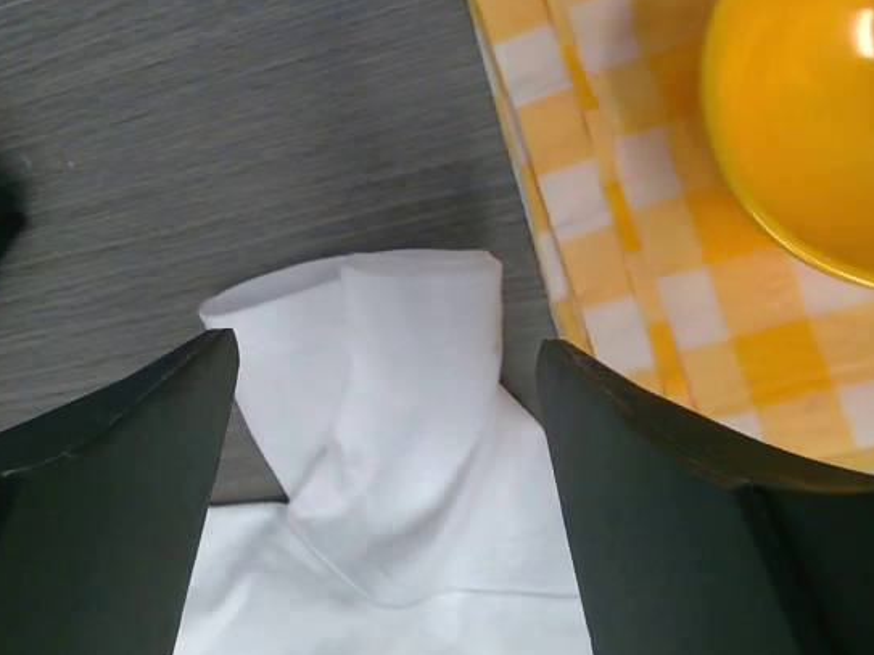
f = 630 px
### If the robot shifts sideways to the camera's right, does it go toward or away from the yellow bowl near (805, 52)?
toward

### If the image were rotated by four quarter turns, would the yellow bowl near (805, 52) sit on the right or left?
right

